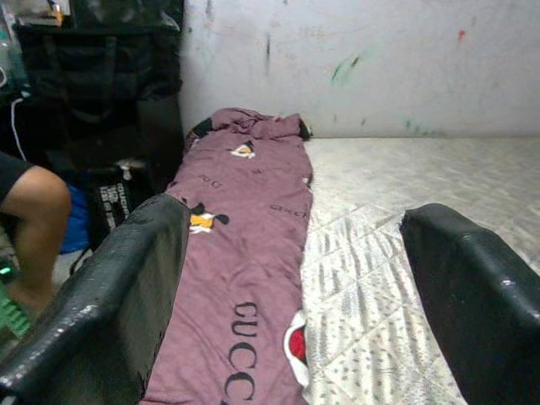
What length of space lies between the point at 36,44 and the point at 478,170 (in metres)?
1.42

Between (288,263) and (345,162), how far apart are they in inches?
25.15

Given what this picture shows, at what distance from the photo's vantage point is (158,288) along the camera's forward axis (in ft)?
0.24

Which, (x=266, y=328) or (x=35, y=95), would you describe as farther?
(x=35, y=95)

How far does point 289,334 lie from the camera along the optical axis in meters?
0.50

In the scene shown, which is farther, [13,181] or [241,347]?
[13,181]

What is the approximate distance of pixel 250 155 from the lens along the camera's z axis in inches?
46.47

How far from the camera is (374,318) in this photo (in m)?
0.57

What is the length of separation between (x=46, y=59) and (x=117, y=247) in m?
1.25

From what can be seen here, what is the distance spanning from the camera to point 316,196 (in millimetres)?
979

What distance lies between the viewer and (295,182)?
100.1 cm

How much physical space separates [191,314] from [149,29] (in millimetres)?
869

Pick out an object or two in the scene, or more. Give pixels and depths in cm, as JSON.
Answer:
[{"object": "wall", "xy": [354, 67], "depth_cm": 135.6}, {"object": "blanket", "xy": [245, 245], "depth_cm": 72.9}]

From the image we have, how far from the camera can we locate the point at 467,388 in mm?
73

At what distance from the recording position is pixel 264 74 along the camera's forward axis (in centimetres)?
139.7

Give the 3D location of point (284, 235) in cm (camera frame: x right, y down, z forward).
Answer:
(3.3, 8.4, 76.0)

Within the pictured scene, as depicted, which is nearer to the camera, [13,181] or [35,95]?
[13,181]

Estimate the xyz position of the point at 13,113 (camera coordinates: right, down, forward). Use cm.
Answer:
(-80.9, -26.5, 108.6)
